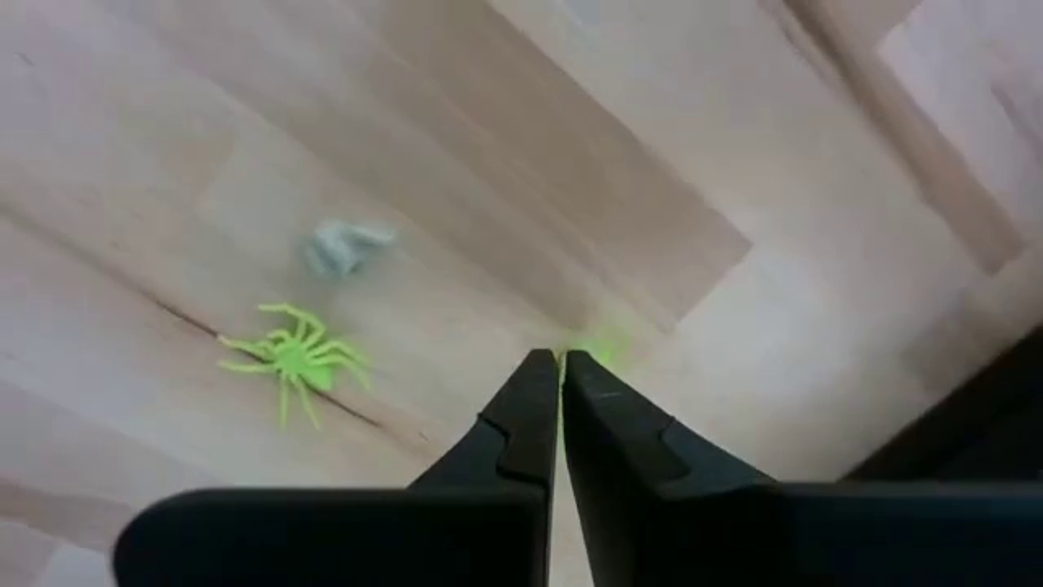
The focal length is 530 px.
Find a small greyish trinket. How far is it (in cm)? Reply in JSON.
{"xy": [346, 245], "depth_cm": 11.6}
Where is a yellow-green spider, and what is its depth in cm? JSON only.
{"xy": [295, 357], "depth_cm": 12.6}
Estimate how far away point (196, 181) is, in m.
0.108
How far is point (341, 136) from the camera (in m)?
0.106
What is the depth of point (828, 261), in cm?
12.4
